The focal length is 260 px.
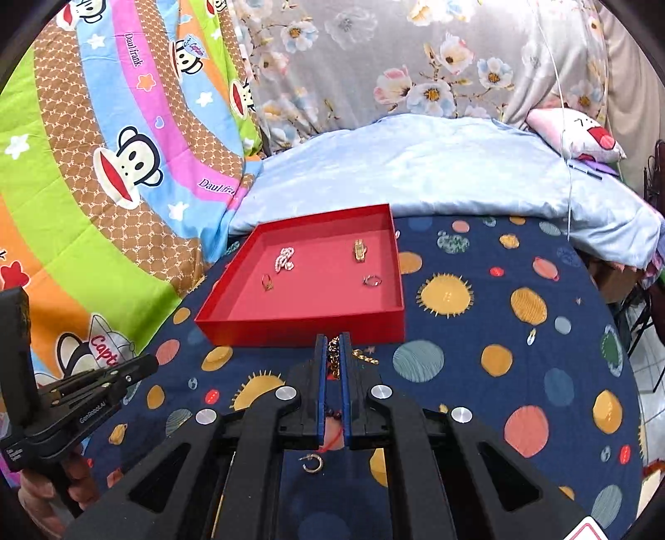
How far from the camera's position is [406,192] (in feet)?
1.50

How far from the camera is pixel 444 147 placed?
0.70 meters

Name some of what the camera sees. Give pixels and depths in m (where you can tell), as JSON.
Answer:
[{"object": "gold clasp", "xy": [360, 250], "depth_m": 0.382}, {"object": "gold chain", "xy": [333, 352]}]

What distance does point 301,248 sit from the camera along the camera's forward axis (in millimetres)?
446

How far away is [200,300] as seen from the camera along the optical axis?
0.40 meters

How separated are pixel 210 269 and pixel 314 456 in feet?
1.38

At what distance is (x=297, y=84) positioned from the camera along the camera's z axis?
0.92 metres

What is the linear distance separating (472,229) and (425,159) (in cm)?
33.1

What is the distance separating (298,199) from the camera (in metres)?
0.55

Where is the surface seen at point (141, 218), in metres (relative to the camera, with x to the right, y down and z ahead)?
(-0.412, -0.130, 0.427)

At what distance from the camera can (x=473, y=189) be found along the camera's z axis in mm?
427

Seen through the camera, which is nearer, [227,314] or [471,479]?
[471,479]

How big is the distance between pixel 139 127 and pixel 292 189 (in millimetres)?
463

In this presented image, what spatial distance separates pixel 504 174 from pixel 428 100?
2.229ft

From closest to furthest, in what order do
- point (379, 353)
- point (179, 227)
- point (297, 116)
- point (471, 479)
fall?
point (471, 479) < point (379, 353) < point (179, 227) < point (297, 116)

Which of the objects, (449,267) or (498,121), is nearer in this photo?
(449,267)

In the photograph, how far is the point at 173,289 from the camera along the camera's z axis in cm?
41.4

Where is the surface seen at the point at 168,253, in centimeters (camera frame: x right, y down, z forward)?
(-34.3, -5.4, 45.4)
